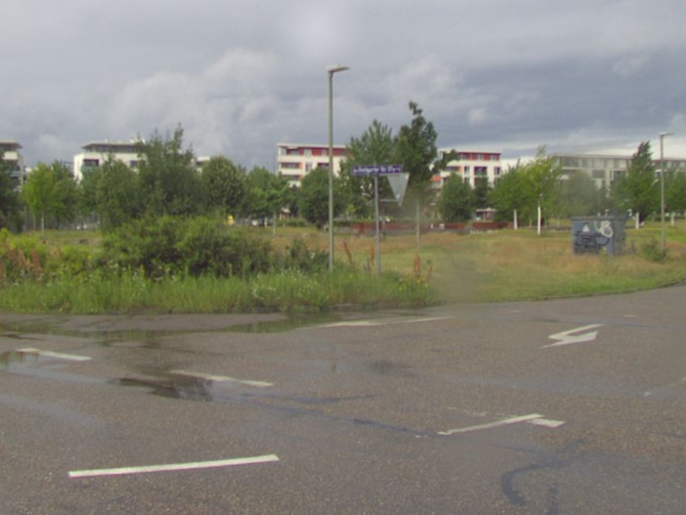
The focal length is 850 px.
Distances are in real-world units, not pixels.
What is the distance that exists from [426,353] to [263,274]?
880 cm

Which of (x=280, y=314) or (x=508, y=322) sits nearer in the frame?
(x=508, y=322)

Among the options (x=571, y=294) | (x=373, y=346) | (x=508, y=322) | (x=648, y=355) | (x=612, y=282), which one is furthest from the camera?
(x=612, y=282)

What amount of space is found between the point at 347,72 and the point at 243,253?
471 centimetres

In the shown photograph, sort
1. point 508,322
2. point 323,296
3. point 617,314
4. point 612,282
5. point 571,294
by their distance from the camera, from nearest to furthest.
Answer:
point 508,322 → point 617,314 → point 323,296 → point 571,294 → point 612,282

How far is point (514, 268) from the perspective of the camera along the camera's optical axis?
106 ft

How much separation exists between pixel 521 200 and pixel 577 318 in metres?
60.7

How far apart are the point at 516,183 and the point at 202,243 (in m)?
59.9

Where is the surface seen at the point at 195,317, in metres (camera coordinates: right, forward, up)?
(-3.04, 17.24, -1.19)

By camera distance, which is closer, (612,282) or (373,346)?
(373,346)

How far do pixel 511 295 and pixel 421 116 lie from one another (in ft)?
60.3

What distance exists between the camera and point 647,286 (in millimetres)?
24945

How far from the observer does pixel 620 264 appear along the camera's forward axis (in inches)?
1212

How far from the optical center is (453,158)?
3842cm

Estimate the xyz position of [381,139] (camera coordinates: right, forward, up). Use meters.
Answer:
(2.28, 51.64, 6.96)

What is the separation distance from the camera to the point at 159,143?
70.7ft

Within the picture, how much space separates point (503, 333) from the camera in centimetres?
1367

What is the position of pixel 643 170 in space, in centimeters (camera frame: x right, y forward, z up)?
(2670, 7935, 769)

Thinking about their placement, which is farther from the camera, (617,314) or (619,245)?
(619,245)

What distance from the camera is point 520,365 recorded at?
10.3 metres

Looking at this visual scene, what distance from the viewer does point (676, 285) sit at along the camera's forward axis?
25.8 m

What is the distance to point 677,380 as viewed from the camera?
9288 millimetres

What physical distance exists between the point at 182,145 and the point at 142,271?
4275 mm
